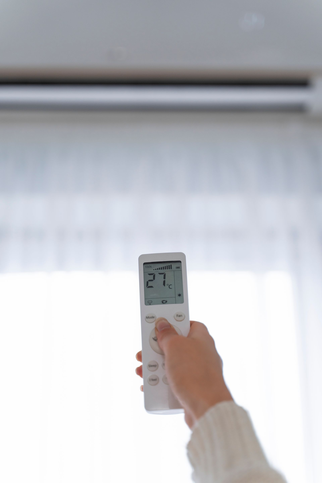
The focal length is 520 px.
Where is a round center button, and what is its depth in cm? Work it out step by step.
Location: (155, 340)
Endpoints: (150, 346), (177, 328)
Size in the image = √((177 - 150)² + (346 - 328)²) = 32 px
Physical size ≈ 3.0 cm
Depth = focal length · physical size / size in the image = 520 · 3.0 / 32 = 48.8 cm
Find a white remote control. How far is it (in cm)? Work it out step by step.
Location: (153, 307)
Endpoints: (157, 413), (164, 253)
Size in the image = √((164 - 157)² + (413 - 253)²) = 160 px
Physical size ≈ 15.3 cm
Depth = focal length · physical size / size in the image = 520 · 15.3 / 160 = 49.7 cm
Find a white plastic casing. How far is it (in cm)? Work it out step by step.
Location: (161, 389)
Endpoints: (159, 414), (164, 253)
Size in the image = √((164 - 159)² + (414 - 253)²) = 161 px
Physical size ≈ 14.9 cm
Depth = focal length · physical size / size in the image = 520 · 14.9 / 161 = 48.1 cm
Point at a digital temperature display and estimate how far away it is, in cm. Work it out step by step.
Location: (163, 283)
Endpoints: (162, 303), (163, 262)
Size in the image = √((163 - 162)² + (303 - 262)²) = 41 px
Physical size ≈ 4.1 cm
Depth = focal length · physical size / size in the image = 520 · 4.1 / 41 = 52.0 cm
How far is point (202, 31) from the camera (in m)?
0.610
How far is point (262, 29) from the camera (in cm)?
60.9
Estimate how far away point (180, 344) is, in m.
0.440
